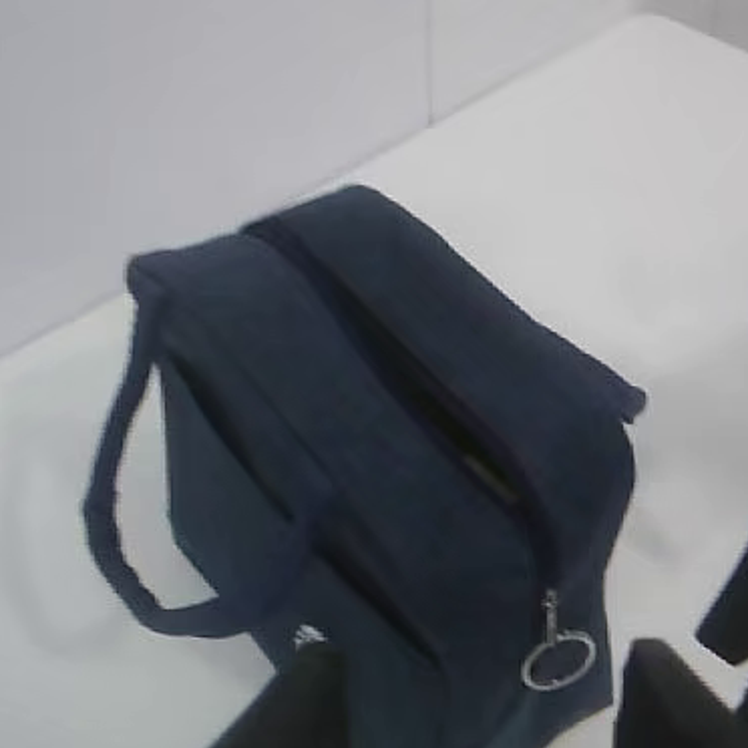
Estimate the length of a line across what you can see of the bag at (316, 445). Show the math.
Real size ≈ 24.8 cm
Endpoints: (134, 298), (610, 685)
Apparent size = √((610 − 134)² + (685 − 298)²) = 613 px
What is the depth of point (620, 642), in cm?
49.2
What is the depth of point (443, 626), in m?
0.31
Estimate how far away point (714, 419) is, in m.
0.58
